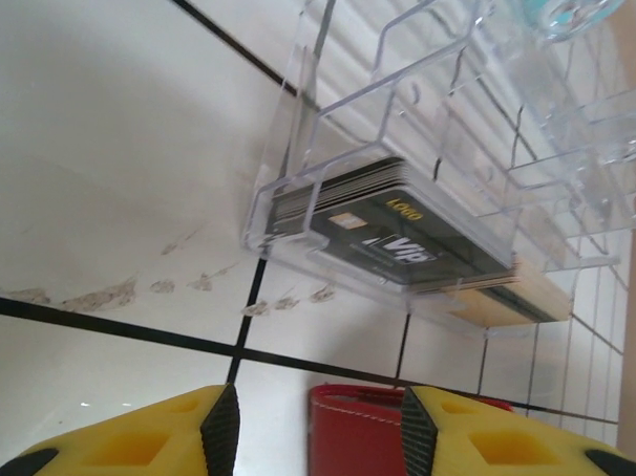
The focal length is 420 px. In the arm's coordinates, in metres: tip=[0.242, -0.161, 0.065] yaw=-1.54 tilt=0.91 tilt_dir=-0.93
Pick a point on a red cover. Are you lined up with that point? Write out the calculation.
Red cover: pixel (356, 458)
Going straight down, the gripper lands at: (194, 362)
Error right in the picture ≈ 0.049 m
Error up in the picture ≈ -0.039 m
Picture right, in the arm's axes = (cos(yaw), sin(yaw)) = (cos(-1.54), sin(-1.54)) = (0.031, -1.000)
Picture up, in the arm's axes = (-sin(yaw), cos(yaw)) = (1.000, 0.031)
Move = error right * picture right + error up * picture up = 0.049 * (0.031, -1.000) + (-0.039) * (1.000, 0.031) = (-0.037, -0.050) m
New position = tip + move = (0.242, -0.161) + (-0.037, -0.050) = (0.205, -0.211) m
Distance to move = sqrt((-0.037)^2 + (-0.050)^2) = 0.062 m
Lined up (within 0.02 m)? 0.062 >= 0.02, so no
